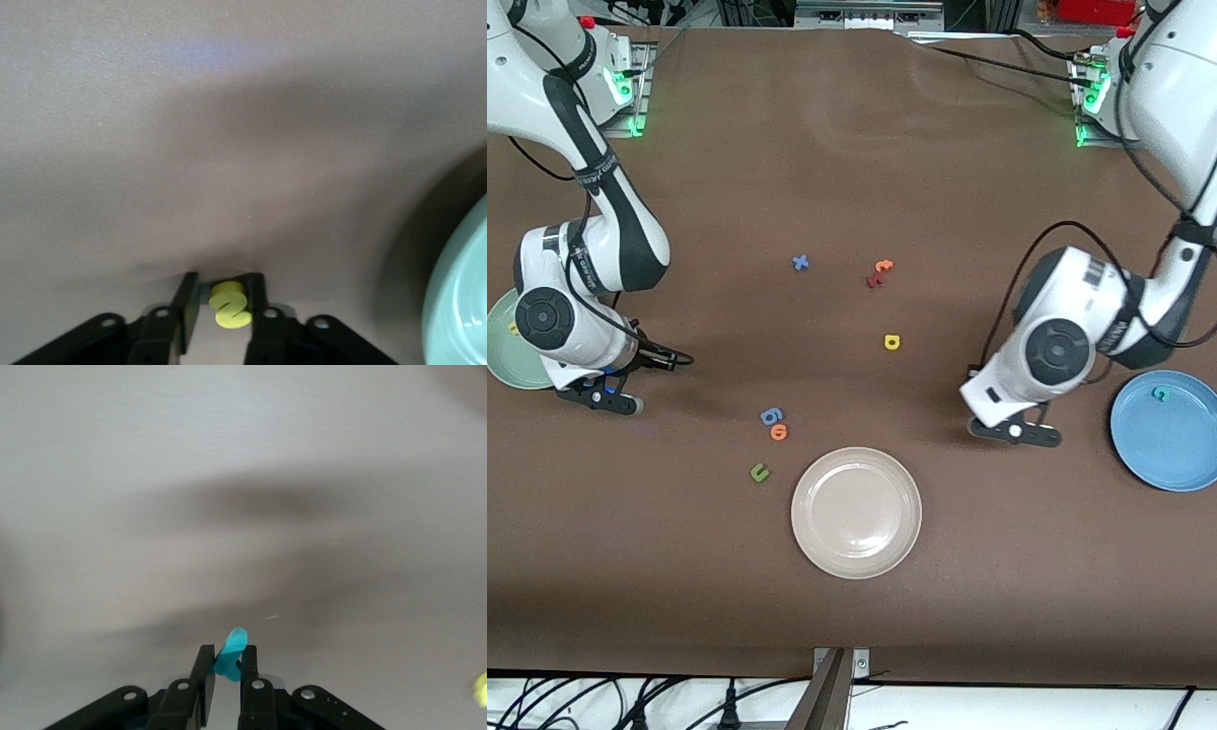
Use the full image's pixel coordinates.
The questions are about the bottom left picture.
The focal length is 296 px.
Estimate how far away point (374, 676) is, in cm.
21.9
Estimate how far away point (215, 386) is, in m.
0.164
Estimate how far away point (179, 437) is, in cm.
17.2
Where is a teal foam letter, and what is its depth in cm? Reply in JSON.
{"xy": [230, 652], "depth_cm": 14.9}
